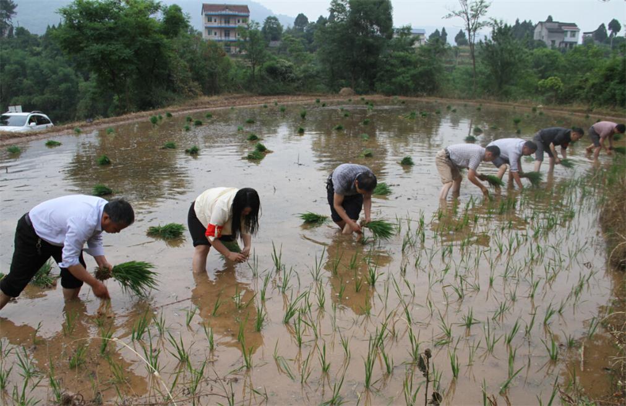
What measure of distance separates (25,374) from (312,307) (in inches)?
76.5

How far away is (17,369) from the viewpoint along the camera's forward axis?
2.98 metres

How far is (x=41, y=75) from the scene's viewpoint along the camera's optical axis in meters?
34.7

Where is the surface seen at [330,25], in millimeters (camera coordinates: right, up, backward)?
(1102, 11076, -30641)

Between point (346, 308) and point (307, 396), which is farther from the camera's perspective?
point (346, 308)

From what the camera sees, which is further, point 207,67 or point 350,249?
point 207,67

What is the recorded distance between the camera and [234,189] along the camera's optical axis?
13.6 ft

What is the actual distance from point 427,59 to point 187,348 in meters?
29.5

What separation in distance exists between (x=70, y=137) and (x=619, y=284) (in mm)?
13058

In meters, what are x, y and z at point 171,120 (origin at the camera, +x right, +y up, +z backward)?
(-5.02, 2.92, -17.34)

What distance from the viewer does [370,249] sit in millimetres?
5047

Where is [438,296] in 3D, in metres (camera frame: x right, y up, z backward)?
(1.03, -0.76, -4.02)

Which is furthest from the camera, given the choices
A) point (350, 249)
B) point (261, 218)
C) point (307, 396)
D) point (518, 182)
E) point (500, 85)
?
point (500, 85)

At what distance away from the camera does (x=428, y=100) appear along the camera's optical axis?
27672 millimetres

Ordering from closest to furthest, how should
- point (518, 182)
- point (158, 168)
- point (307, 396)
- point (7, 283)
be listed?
point (307, 396), point (7, 283), point (518, 182), point (158, 168)

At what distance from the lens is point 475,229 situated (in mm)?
5781

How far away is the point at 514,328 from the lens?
3162mm

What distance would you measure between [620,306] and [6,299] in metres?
4.65

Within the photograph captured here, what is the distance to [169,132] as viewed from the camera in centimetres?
1410

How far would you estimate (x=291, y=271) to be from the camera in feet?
14.0

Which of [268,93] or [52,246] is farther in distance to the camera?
[268,93]

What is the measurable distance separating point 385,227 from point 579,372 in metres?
2.52

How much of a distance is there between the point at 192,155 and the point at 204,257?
20.9 feet
